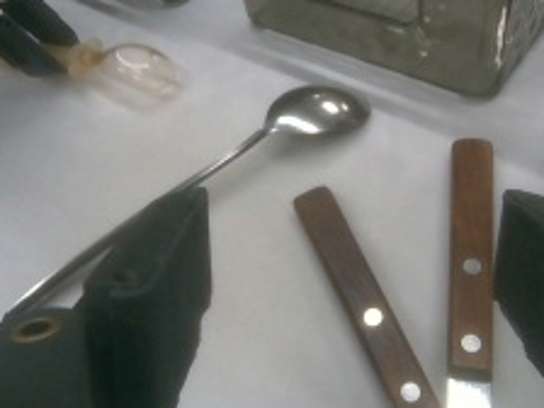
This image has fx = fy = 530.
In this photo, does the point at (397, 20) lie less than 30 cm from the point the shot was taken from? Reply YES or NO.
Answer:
YES
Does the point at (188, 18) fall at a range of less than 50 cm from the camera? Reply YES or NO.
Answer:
YES
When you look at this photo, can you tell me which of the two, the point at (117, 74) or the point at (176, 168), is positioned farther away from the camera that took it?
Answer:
point at (117, 74)
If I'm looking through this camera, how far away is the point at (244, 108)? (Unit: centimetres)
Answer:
26.5
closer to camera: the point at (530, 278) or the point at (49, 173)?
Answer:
point at (530, 278)
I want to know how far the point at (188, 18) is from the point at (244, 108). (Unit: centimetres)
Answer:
9.7
